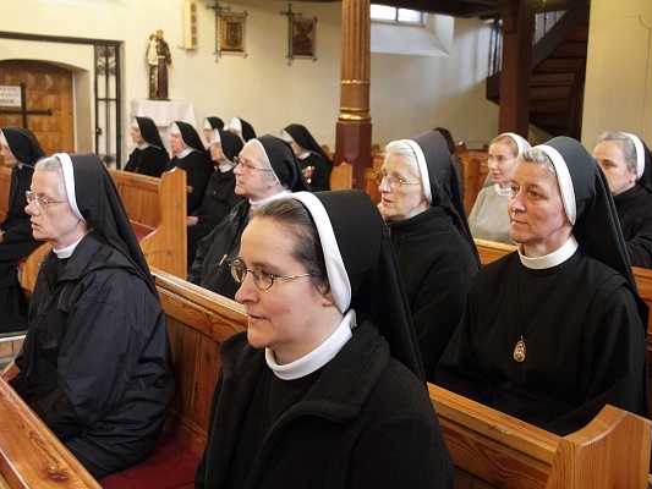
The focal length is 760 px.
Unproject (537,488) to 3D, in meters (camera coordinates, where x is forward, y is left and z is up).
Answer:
(1.74, -0.49, -0.56)

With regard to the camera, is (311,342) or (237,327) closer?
(311,342)

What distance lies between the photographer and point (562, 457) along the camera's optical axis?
5.38ft

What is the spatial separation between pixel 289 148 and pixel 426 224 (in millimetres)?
1389

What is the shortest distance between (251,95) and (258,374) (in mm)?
11572

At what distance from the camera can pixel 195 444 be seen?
113 inches

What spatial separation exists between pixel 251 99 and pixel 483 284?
422 inches

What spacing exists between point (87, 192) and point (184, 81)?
985 centimetres

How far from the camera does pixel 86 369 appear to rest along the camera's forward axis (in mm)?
2487

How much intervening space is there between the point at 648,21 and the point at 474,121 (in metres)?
6.52

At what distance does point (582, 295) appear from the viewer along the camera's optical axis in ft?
7.98

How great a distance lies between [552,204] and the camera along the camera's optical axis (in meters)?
2.50

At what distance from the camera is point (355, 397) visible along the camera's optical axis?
1543 mm

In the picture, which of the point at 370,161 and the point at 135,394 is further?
the point at 370,161

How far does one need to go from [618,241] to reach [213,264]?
94.6 inches

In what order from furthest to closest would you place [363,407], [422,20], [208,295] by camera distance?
1. [422,20]
2. [208,295]
3. [363,407]

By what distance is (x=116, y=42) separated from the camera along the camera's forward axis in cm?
1155

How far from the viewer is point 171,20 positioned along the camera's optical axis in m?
12.0

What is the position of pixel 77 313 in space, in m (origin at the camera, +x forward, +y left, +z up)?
(2.55, 0.83, -0.23)

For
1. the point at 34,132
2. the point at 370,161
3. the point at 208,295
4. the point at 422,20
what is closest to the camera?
the point at 208,295

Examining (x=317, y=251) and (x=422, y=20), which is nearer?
(x=317, y=251)

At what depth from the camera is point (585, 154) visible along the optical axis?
8.37 feet

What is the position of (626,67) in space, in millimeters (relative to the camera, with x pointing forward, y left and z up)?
(9474, -3747, 2201)
